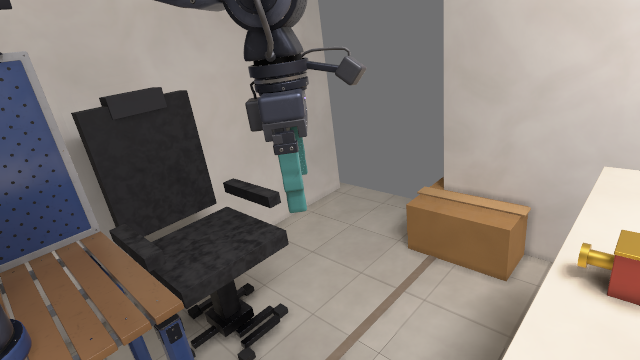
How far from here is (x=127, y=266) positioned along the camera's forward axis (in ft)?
3.229

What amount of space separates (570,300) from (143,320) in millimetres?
878

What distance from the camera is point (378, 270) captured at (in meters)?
2.170

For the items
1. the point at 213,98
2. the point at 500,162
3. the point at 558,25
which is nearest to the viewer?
the point at 558,25

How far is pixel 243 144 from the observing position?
8.313 ft

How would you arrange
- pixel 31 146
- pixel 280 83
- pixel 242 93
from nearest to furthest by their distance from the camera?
pixel 280 83 < pixel 31 146 < pixel 242 93

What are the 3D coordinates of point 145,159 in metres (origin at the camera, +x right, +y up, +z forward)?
(-0.864, 0.102, 1.778)

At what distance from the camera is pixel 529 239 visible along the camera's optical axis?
6.808 feet

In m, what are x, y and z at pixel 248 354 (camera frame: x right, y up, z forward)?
(-0.332, -0.809, 1.666)

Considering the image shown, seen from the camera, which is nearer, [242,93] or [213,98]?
[213,98]

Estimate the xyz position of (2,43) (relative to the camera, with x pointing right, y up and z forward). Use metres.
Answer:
(-1.374, 0.591, 1.554)

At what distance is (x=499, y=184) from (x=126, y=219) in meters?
2.021

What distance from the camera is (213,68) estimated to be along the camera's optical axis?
227.4cm

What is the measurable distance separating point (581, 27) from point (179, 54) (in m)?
2.044

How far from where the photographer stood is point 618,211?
0.974 meters

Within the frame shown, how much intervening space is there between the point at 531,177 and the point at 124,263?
1952 mm

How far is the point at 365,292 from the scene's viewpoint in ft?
6.577

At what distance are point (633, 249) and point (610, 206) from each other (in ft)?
1.346

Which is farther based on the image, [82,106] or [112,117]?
[82,106]

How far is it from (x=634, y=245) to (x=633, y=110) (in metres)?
1.244

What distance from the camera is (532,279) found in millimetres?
1928

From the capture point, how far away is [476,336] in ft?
5.366

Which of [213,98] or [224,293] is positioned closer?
[224,293]
